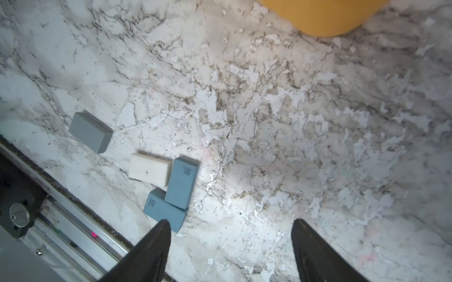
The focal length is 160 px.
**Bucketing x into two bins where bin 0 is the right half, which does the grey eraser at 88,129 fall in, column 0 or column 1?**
Column 1

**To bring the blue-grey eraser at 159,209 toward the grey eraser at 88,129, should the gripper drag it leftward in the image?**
Yes

